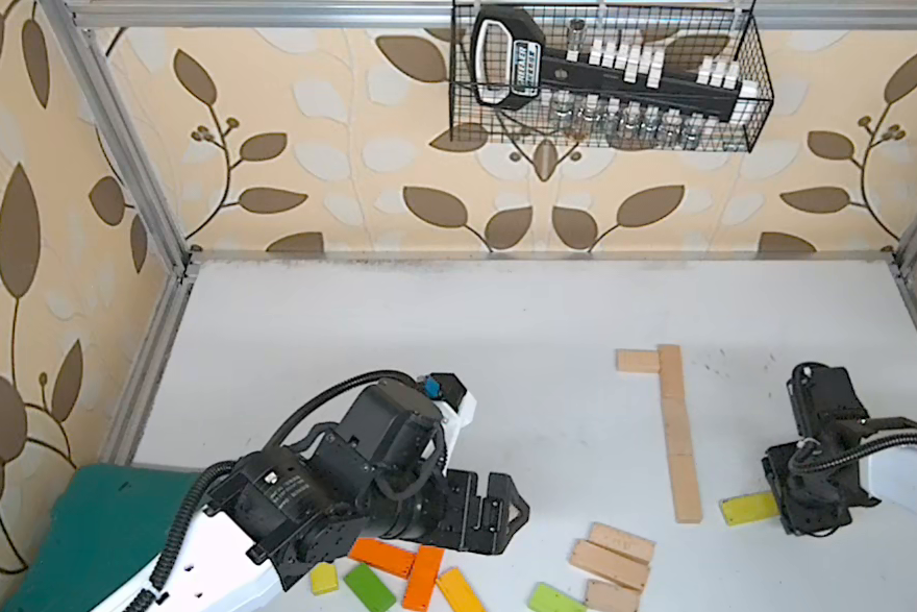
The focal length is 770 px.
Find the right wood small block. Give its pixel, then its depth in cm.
(629, 362), 109.2 cm
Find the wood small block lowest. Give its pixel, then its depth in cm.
(603, 596), 87.8 cm
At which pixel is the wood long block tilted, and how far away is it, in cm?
(672, 389), 106.3 cm
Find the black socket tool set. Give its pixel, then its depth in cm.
(630, 92), 85.9 cm
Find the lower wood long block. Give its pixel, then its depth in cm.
(601, 561), 90.4 cm
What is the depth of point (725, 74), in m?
0.828
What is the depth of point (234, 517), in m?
0.490
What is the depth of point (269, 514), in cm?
49.4
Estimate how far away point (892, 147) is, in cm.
110.7
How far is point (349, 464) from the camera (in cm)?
54.6
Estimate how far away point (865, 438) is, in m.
0.672
